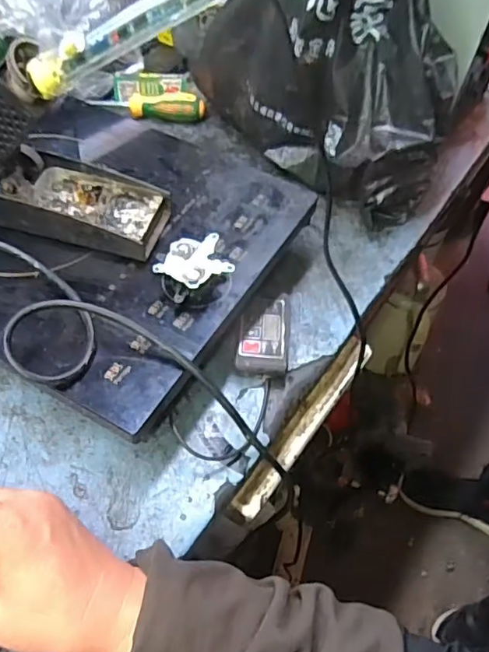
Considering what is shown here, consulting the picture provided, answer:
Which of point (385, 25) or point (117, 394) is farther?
point (385, 25)

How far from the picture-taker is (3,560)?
25.7cm

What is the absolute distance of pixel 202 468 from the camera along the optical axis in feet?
1.402

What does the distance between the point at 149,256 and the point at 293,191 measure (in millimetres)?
155

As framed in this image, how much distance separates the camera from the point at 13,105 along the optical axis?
1.370ft

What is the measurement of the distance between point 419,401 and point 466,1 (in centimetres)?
96.7

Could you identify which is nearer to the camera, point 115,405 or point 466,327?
point 115,405

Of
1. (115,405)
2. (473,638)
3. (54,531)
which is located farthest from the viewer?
(473,638)

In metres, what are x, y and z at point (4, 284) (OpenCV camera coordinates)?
(-0.206, -0.033, 0.463)

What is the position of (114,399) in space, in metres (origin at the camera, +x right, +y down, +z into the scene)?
(-0.098, 0.057, 0.396)

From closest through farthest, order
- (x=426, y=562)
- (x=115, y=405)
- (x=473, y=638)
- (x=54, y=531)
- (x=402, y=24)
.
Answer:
(x=54, y=531), (x=115, y=405), (x=402, y=24), (x=473, y=638), (x=426, y=562)

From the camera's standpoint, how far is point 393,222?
2.041 feet

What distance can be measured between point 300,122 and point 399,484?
0.915 meters

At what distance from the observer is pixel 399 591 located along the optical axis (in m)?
1.145

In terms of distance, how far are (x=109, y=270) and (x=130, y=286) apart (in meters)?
0.030

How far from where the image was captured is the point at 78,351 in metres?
0.422

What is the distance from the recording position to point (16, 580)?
0.850 feet

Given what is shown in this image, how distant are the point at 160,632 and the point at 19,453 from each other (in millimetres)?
218

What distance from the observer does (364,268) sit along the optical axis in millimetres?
577

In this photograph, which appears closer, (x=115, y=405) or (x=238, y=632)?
(x=238, y=632)

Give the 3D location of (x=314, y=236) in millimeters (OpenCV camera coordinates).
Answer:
(69, -86, 608)

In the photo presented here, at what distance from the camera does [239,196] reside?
543mm

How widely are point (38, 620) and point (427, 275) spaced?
3.951 ft
